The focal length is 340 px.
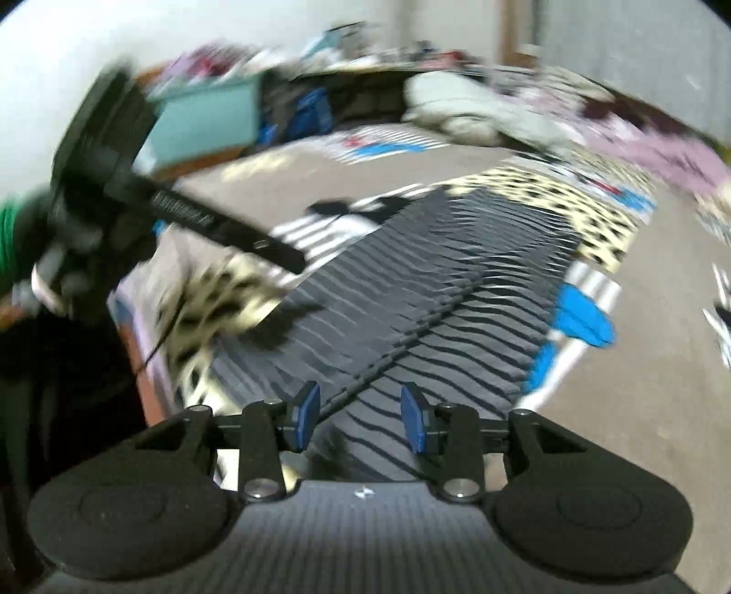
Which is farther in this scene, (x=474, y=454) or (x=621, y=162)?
(x=621, y=162)

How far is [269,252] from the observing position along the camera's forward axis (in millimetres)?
207

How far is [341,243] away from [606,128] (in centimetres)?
124.5

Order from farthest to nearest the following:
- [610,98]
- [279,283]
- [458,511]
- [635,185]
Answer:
[610,98], [635,185], [279,283], [458,511]

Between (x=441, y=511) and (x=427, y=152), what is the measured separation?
0.790 m

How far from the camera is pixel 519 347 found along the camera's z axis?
9.11 inches

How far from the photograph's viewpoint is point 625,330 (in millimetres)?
267

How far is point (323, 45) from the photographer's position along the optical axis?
1369mm

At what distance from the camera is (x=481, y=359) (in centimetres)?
22.4

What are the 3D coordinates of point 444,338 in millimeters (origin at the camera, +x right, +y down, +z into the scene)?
(61, 21, 243)

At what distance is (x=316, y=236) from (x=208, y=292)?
0.148 meters

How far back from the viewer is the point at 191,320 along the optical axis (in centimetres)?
30.1

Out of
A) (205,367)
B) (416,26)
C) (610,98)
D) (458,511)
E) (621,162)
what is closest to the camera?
(458,511)

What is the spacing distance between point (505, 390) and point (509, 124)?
80.2 cm

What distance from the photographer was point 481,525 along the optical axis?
0.045m

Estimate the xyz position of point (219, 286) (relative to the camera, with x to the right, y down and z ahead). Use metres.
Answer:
(-0.150, -0.024, 0.338)

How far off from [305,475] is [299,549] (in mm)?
150

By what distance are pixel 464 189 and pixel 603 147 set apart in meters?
0.879

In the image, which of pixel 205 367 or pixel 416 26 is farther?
pixel 416 26

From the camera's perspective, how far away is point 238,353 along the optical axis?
0.820ft

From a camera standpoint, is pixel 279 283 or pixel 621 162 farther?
pixel 621 162

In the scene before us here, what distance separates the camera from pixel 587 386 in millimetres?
225

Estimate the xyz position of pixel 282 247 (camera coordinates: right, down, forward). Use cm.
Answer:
(-5.0, -3.9, 21.0)
